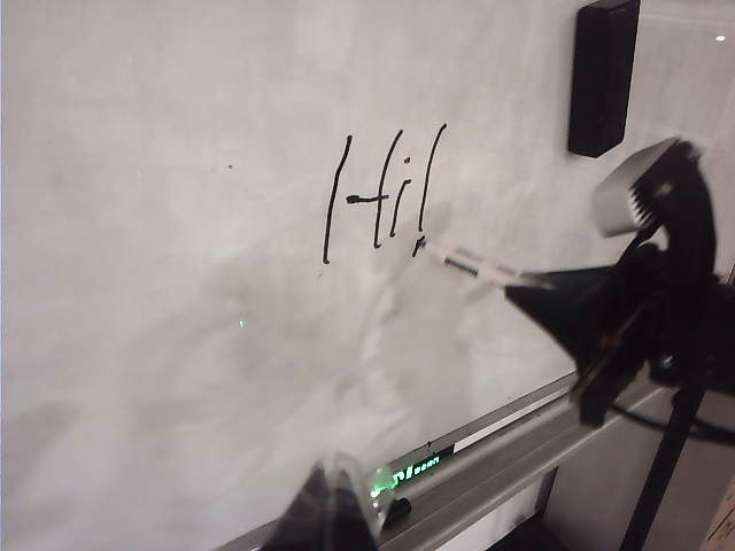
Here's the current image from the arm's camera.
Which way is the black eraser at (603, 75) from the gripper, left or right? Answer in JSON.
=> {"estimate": "right"}
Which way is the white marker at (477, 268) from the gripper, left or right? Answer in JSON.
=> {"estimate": "right"}
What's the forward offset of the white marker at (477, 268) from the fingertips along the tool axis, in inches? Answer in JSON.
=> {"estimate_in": 10.4}
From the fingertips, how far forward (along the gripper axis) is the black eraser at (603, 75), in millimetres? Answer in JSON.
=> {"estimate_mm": 381}
